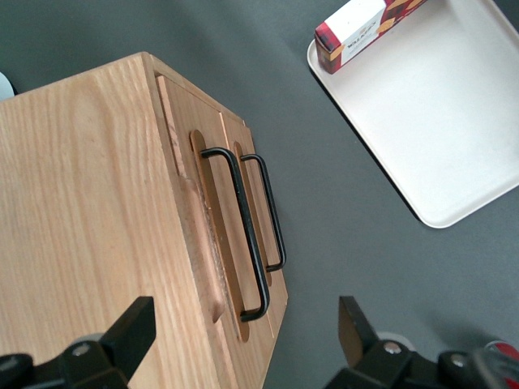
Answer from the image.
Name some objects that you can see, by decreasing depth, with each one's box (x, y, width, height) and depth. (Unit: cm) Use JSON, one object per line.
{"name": "white tray", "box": [307, 0, 212, 228], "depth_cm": 50.4}
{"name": "red and white box", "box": [315, 0, 111, 74], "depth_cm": 42.1}
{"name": "wooden cabinet", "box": [0, 53, 287, 335], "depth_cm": 24.8}

